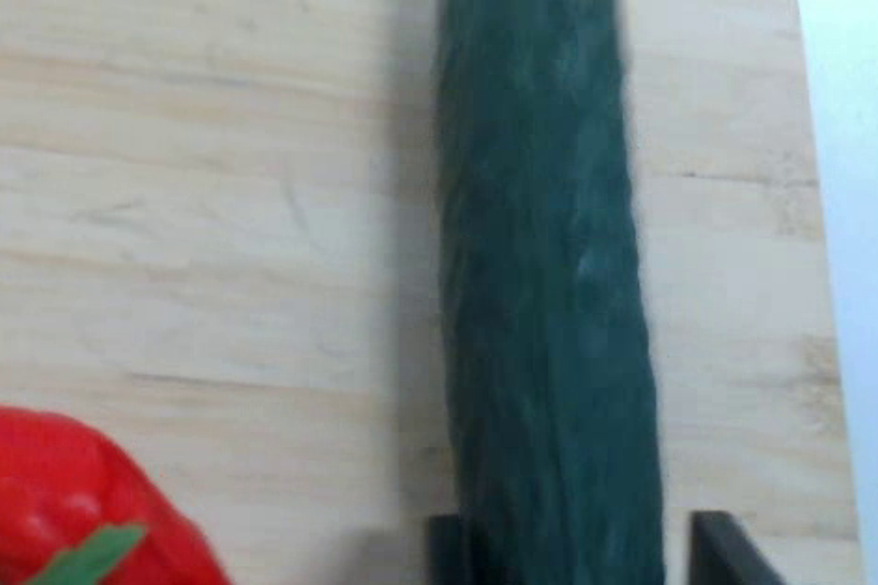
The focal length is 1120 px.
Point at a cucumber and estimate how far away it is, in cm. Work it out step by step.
Position in the image: (548, 336)
Opposite edges: (446, 383), (650, 366)
Apparent size = √((650 - 446)² + (383 - 366)²) = 205 px
Actual size ≈ 3.3 cm
Depth = focal length · actual size / apparent size = 1120 · 3.3 / 205 = 18.0 cm
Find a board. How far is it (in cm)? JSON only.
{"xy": [84, 224], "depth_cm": 23.0}
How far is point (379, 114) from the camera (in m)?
0.252
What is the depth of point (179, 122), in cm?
24.2
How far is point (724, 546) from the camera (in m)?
0.172
